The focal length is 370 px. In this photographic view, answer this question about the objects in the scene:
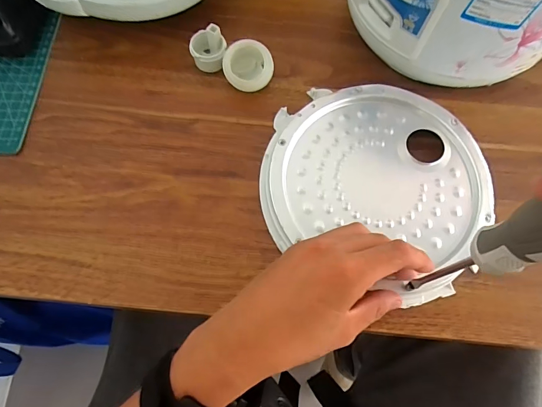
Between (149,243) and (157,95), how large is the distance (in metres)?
0.14

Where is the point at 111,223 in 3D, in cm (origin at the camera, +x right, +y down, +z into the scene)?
(-13.3, 1.6, 30.5)

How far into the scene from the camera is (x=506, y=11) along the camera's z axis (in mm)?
263

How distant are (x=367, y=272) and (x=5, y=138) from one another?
327mm

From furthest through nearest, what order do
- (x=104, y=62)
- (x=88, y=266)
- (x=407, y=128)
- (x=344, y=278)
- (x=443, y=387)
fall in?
1. (x=443, y=387)
2. (x=104, y=62)
3. (x=407, y=128)
4. (x=88, y=266)
5. (x=344, y=278)

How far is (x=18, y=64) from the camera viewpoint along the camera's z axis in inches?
13.98

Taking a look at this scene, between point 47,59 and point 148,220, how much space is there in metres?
0.20

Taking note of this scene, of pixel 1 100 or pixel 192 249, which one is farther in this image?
pixel 1 100

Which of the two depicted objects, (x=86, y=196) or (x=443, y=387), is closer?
(x=86, y=196)

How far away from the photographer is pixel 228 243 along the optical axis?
0.992 ft

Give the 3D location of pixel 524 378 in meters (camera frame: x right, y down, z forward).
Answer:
(0.277, 0.192, 0.401)

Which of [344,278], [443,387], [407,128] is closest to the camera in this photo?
[344,278]

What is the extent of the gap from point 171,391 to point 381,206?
207 millimetres

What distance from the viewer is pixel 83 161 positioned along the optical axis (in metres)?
0.32

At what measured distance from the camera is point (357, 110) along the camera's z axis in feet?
1.09

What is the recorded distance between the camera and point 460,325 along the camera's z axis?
284 mm

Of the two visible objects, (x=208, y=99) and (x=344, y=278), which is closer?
(x=344, y=278)

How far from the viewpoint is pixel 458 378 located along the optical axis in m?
0.40

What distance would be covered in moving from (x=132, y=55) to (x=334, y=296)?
30.8 centimetres

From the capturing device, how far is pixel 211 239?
0.30 meters

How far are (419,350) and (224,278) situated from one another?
28.1 cm

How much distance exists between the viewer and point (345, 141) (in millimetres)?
325

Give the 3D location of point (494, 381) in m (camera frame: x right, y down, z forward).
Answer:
(0.238, 0.190, 0.390)
